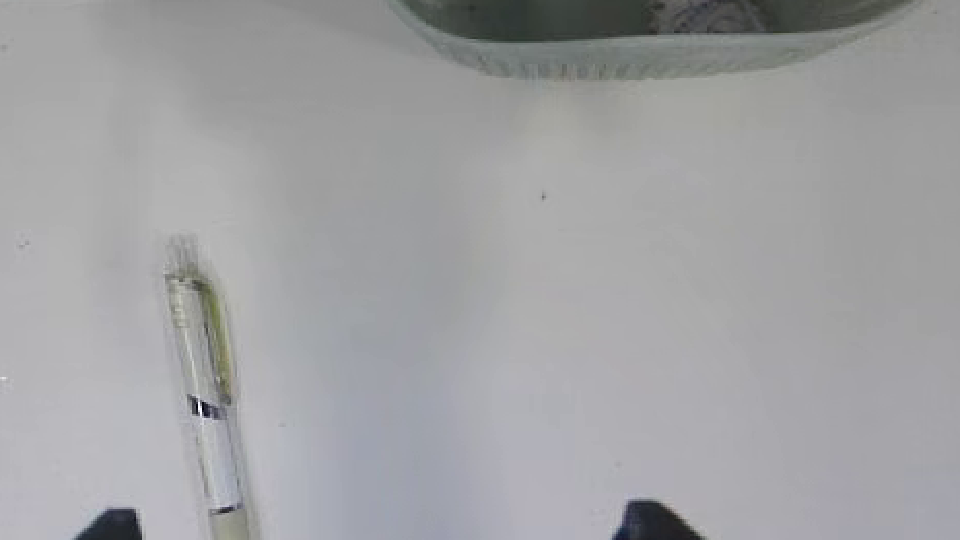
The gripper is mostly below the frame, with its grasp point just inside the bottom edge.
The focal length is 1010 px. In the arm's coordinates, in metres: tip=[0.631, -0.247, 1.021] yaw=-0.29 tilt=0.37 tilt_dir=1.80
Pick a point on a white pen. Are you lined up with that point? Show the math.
White pen: at (196, 310)
Spot straight below the gripper: (483, 323)
Gap right in the image ≈ -0.099 m
Gap up in the image ≈ 0.004 m
Image right, in the arm's axes = (cos(yaw), sin(yaw)) = (cos(-0.29), sin(-0.29)) = (0.958, -0.286)
Image up, in the arm's axes = (-sin(yaw), cos(yaw)) = (0.286, 0.958)
Move = gap right * image right + gap up * image up = -0.099 * (0.958, -0.286) + 0.004 * (0.286, 0.958) = (-0.094, 0.032) m
New position = tip + move = (0.631, -0.247) + (-0.094, 0.032) = (0.537, -0.215) m
Length of the move = sqrt((-0.094)^2 + 0.032^2) = 0.099 m
Lined up (within 0.02 m)? 0.099 >= 0.02, so no
